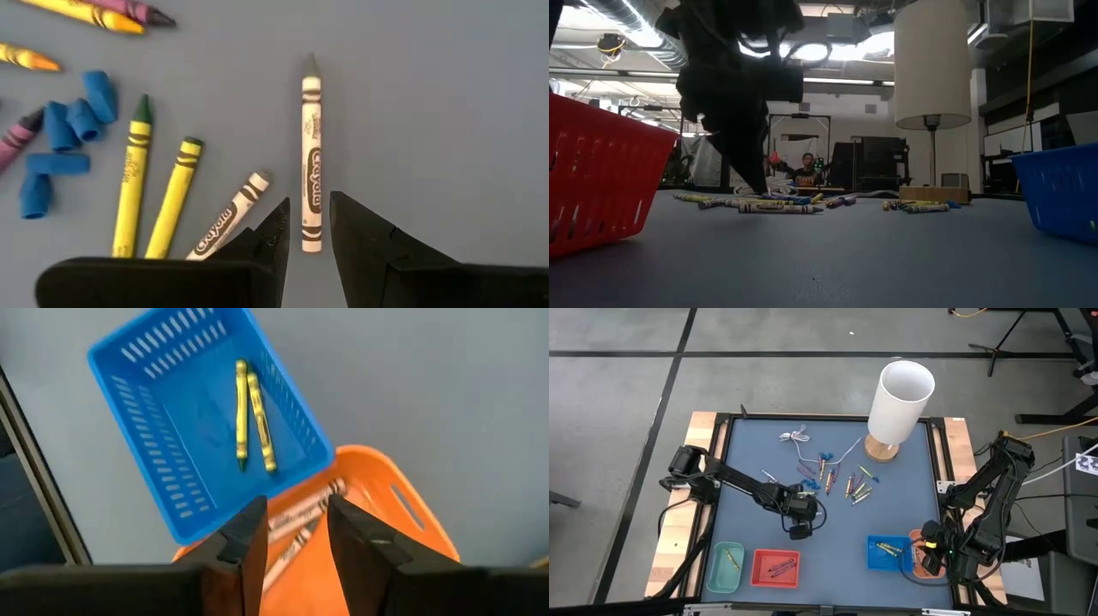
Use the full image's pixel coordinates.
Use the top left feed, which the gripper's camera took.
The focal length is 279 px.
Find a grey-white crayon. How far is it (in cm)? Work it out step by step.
Position in the image: (311, 146)
Opposite edges: (312, 55), (312, 252)
Size in pixels = 252 - 55 = 197 px
Physical size ~ 9.1 cm
Distance = focal length * physical size / size in pixels = 279 * 9.1 / 197 = 12.9 cm
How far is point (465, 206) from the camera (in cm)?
12.4
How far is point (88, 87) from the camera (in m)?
0.129
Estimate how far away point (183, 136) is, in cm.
13.5
